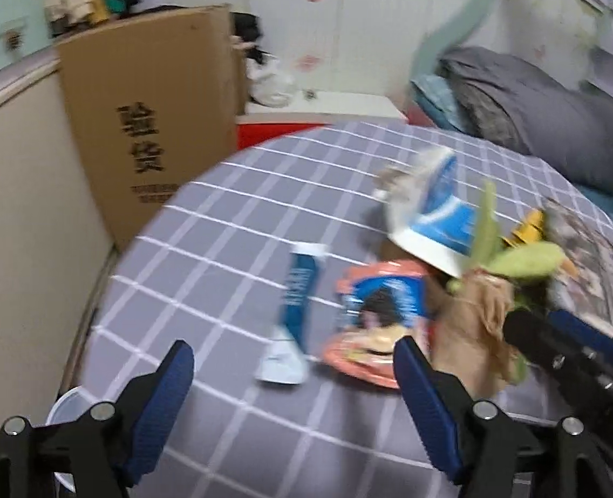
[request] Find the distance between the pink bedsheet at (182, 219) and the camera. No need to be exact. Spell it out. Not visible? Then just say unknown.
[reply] unknown
[request] Estimate how far the point at (127, 181) lies from the point at (125, 343) in the physical scene. No need to be exact. Spell it out.
[reply] eighty-nine centimetres
[request] Say which is nearer to the lens: the point at (370, 95) or the orange snack wrapper. Not visible? Then just say unknown.
[reply] the orange snack wrapper
